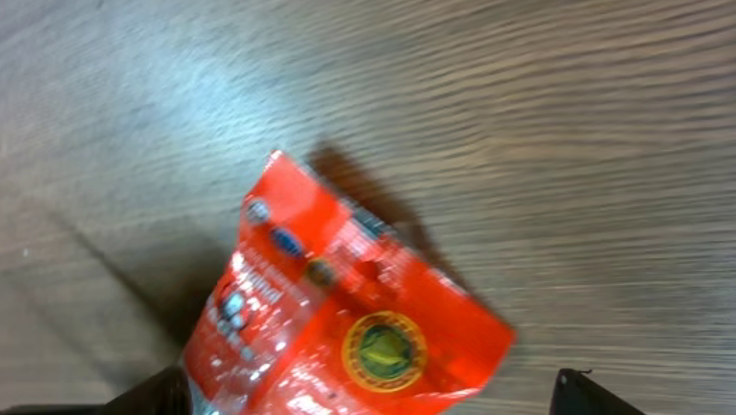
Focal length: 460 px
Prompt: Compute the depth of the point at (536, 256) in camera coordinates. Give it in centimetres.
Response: About 16.0 centimeters from the camera.

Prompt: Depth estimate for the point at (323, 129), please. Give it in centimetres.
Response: I'd estimate 17.8 centimeters.

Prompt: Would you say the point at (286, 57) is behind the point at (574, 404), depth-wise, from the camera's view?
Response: yes

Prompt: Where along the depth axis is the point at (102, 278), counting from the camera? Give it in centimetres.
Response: Looks like 24.7 centimeters.

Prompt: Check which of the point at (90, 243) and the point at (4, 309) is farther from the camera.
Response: It's the point at (4, 309).

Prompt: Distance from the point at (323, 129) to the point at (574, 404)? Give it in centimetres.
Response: Straight line: 12.8 centimeters.

